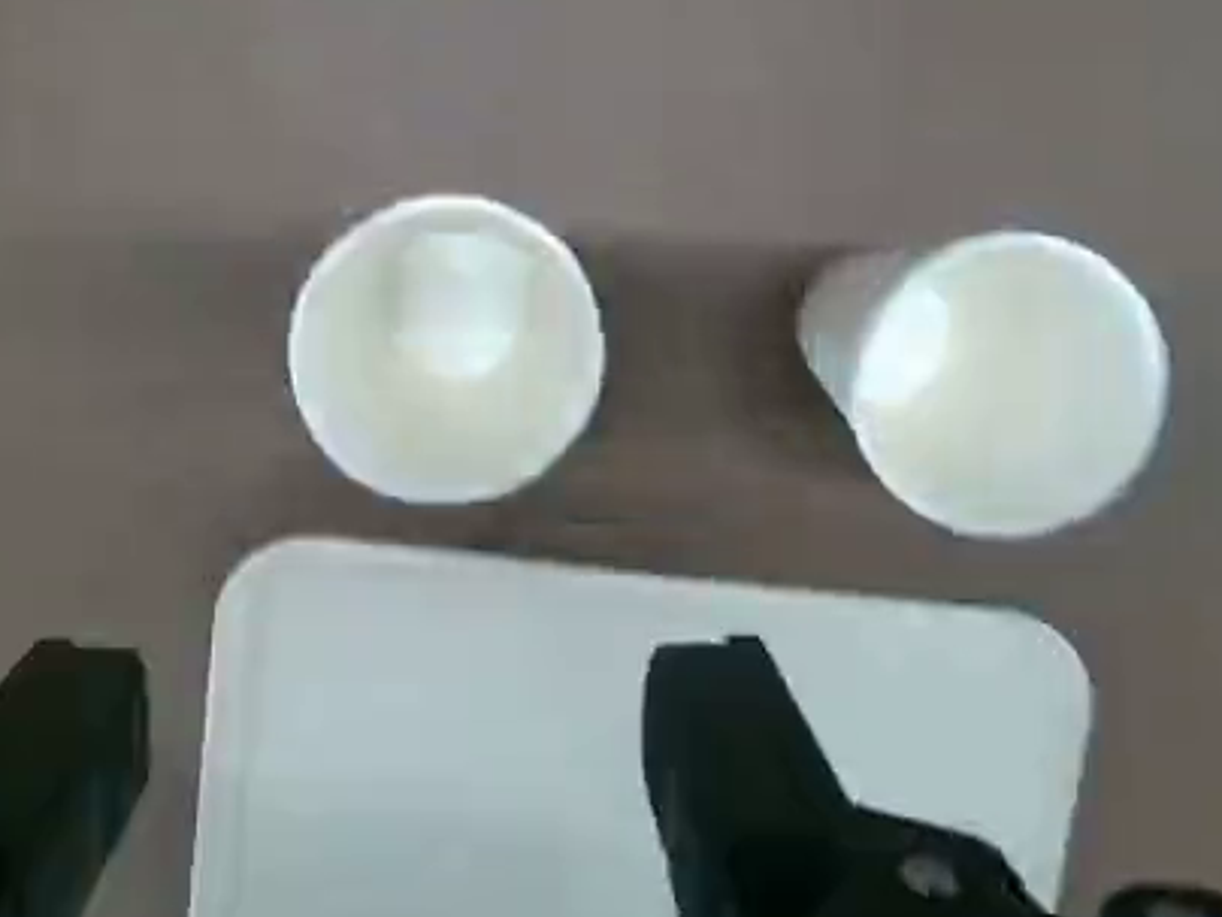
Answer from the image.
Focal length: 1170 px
Question: I'd like to know the width of the cup seen at (446, 331). Roughly is fine.
Answer: Approx. 79 millimeters.

Question: Give the depth of the cup seen at (446, 331) relative to the camera. Roughly is fine.
Answer: Approx. 399 millimeters.

